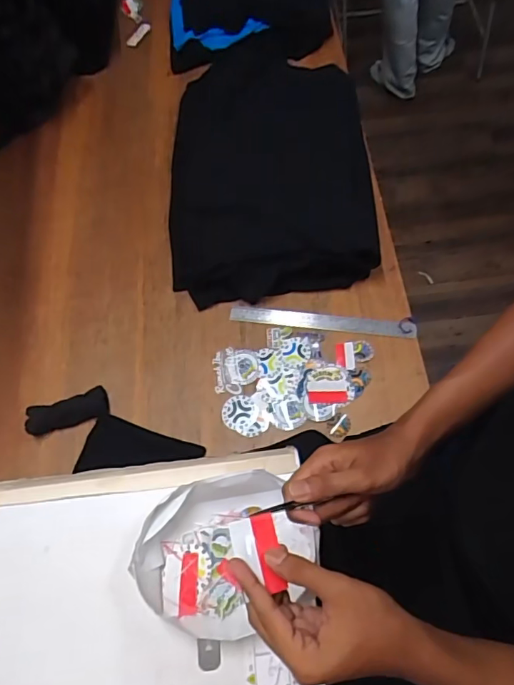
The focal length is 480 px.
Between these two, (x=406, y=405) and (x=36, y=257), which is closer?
(x=406, y=405)

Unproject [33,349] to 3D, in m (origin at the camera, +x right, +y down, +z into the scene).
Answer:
(-0.383, 0.015, 0.892)

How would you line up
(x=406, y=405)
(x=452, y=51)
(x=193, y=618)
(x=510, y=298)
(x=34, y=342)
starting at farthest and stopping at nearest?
(x=452, y=51), (x=510, y=298), (x=34, y=342), (x=406, y=405), (x=193, y=618)

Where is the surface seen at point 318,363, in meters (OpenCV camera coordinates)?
(0.108, 0.037, 0.819)

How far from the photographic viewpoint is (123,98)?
1126mm

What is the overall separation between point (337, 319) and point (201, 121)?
0.652m

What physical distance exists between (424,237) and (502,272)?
321mm

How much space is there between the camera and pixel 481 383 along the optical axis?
1.480 feet

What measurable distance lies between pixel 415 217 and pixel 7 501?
1.729 metres

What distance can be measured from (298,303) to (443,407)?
1.503 feet

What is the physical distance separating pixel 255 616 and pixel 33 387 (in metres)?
0.638

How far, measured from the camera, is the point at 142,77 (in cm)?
118.0

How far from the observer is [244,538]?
0.395 metres

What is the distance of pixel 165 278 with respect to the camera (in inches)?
36.62

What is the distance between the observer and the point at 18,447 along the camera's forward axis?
83.7cm

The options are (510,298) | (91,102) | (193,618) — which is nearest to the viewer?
(193,618)

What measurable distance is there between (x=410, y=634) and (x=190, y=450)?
0.502 m

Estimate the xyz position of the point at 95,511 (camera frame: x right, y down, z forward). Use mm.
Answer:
(-190, 203, 596)

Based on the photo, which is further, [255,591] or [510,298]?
[510,298]

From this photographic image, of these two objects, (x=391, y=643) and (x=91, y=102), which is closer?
(x=391, y=643)

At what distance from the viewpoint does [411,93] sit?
215.1cm

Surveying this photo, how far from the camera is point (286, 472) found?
0.590m

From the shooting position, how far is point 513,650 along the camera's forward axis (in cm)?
34.6
